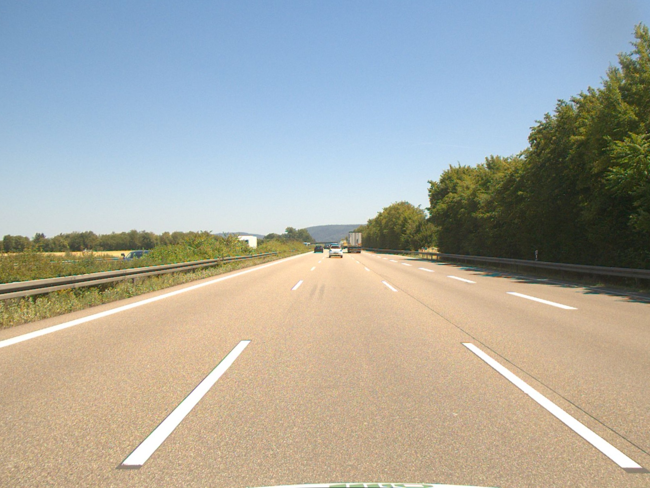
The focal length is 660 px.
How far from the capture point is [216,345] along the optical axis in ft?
33.6

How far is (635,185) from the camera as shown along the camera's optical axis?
28494 millimetres

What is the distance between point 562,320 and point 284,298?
8128 mm

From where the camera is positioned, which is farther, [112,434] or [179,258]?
[179,258]

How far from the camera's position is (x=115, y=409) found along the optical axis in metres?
6.18

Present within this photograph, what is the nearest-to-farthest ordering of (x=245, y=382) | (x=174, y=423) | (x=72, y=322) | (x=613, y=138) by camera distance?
(x=174, y=423) < (x=245, y=382) < (x=72, y=322) < (x=613, y=138)

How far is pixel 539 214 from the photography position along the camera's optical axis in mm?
40846

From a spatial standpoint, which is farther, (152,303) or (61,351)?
(152,303)

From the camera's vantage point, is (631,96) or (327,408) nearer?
(327,408)

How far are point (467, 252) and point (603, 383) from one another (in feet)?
182

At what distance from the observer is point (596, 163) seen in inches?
1226

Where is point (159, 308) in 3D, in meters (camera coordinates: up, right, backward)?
(-1.48, -3.95, -15.82)

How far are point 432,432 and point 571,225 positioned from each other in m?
31.9

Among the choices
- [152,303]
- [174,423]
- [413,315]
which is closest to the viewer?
[174,423]

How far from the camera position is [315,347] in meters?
9.88

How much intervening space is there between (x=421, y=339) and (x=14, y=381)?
6.01 meters

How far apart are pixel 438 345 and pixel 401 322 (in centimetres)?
312

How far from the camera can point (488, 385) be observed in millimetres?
7223

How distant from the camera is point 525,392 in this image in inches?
273

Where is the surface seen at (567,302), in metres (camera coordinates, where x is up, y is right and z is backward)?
(-1.53, 6.66, -17.82)

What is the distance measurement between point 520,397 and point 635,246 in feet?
80.6

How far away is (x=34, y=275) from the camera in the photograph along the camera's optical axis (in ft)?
49.5

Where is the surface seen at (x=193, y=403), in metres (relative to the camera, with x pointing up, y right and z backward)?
(-1.47, -1.28, -6.42)
